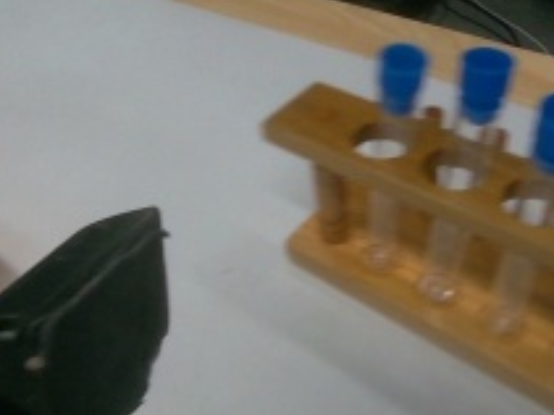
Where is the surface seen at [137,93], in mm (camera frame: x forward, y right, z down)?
(412, -95, -80)

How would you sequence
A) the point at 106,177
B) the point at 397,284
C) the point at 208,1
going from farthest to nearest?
the point at 208,1
the point at 106,177
the point at 397,284

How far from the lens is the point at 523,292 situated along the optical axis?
0.204 metres

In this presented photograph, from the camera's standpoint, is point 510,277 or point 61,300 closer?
point 61,300

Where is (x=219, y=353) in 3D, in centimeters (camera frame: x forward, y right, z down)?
(25.4, -2.4, 6.3)

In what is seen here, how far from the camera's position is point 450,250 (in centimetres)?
21.6

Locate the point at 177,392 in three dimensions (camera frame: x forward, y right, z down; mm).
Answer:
(244, -40, 77)

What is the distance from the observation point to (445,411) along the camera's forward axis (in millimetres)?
217

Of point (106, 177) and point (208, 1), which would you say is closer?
point (106, 177)

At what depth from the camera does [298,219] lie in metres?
0.303

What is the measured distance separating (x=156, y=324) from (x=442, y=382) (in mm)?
172

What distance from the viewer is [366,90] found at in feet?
1.235

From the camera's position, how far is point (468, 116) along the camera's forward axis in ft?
0.561

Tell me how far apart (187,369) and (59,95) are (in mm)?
255

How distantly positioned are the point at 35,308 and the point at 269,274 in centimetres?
21.7

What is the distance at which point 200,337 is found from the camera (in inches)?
10.29

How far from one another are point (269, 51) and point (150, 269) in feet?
1.206

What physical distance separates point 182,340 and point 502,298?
0.140m

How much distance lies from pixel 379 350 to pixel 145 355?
173mm

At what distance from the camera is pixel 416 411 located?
21.9 cm

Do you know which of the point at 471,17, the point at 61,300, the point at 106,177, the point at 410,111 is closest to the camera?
the point at 61,300

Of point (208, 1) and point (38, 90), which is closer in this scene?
point (38, 90)

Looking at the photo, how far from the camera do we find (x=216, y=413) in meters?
0.235
